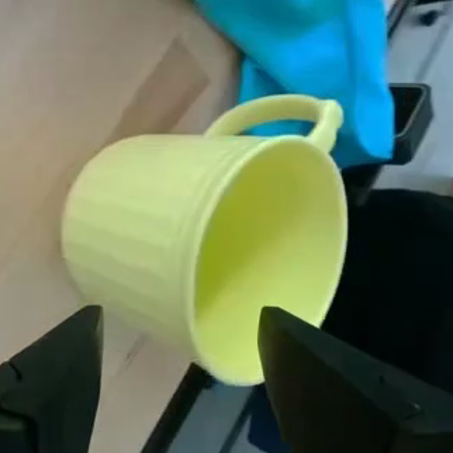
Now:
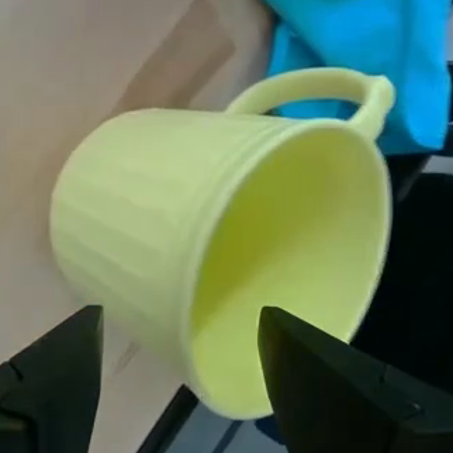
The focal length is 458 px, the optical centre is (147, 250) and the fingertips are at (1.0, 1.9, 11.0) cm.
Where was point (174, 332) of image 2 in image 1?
[182, 320]
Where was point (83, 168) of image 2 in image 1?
[89, 187]
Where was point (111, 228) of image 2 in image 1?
[121, 233]
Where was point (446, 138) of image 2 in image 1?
[394, 149]
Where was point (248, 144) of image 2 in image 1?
[226, 159]
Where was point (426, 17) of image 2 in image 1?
[367, 48]
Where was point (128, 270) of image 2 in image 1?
[136, 270]
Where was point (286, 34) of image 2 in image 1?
[251, 67]
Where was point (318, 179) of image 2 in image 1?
[286, 185]
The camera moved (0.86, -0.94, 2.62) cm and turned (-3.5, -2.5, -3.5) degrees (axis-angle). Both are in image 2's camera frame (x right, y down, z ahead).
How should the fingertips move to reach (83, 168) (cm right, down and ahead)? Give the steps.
Same point in image 1: (89, 187)
Lens distortion: small
Without the rotation = (89, 187) rotated by (3.5, 2.5, 3.5) degrees = (114, 156)
Shift in x = 114 - 83 = 31 px
Pixels from centre = 114 - 147 = -33 px
Depth = (focal length * move right - pixels from centre * move ahead) / shift = (458 * 0.86 - (-33) * 2.62) / 31 = (393.88 - (-86.46)) / 31 = 480.34 / 31 = 15.5 cm
Right of the camera = (x - centre x) * depth / focal length = (83 - 147) * 15.5 / 458 = -2.2 cm
Down from the camera = (y - centre y) * depth / focal length = (168 - 250) * 15.5 / 458 = -2.8 cm
From the fingertips = (right, down, depth) - fingertips = (-2.2, -2.8, 15.5) - (1.0, 1.9, 11.0) = (-3.2, -4.7, 4.5) cm
Between the fingers? no
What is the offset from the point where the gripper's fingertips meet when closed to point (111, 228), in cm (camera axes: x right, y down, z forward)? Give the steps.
Same point in image 1: (121, 233)
Lens distortion: small
Without the rotation = (121, 233) rotated by (3.5, 2.5, 3.5) degrees = (143, 204)
Shift in x = 143 - 111 = 32 px
Pixels from centre = 143 - 147 = -4 px
Depth = (focal length * move right - pixels from centre * move ahead) / shift = (458 * 0.86 - (-4) * 2.62) / 32 = (393.88 - (-10.48)) / 32 = 404.36 / 32 = 12.6 cm
Right of the camera = (x - centre x) * depth / focal length = (111 - 147) * 12.6 / 458 = -1.0 cm
Down from the camera = (y - centre y) * depth / focal length = (228 - 250) * 12.6 / 458 = -0.6 cm
From the fingertips = (right, down, depth) - fingertips = (-1.0, -0.6, 12.6) - (1.0, 1.9, 11.0) = (-2.0, -2.5, 1.6) cm
Between the fingers? no
